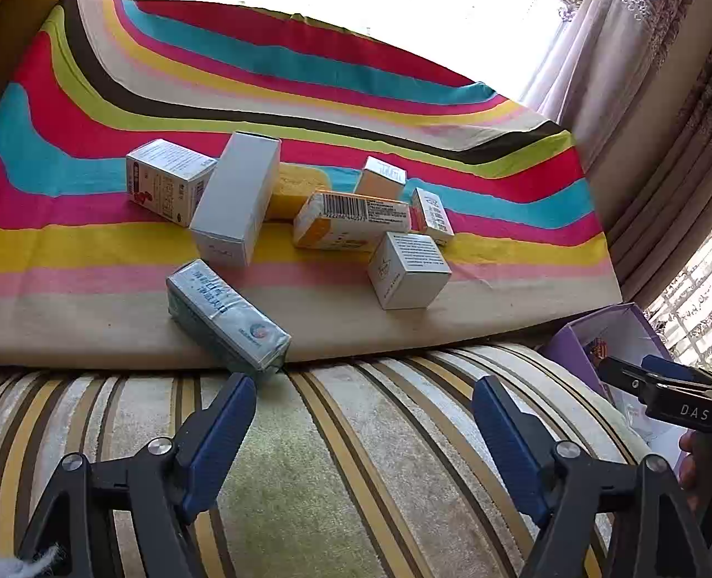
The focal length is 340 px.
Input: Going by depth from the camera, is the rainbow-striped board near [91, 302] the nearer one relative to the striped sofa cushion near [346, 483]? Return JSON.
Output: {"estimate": false}
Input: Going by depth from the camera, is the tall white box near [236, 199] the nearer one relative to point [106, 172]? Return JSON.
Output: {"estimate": true}
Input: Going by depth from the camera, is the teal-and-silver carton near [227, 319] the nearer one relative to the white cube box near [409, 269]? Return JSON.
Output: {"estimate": true}
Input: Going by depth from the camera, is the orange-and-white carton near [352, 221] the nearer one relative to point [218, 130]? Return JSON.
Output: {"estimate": true}
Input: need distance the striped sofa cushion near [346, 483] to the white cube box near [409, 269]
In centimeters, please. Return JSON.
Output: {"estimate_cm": 13.5}
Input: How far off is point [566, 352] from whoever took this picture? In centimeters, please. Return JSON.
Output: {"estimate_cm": 30.1}
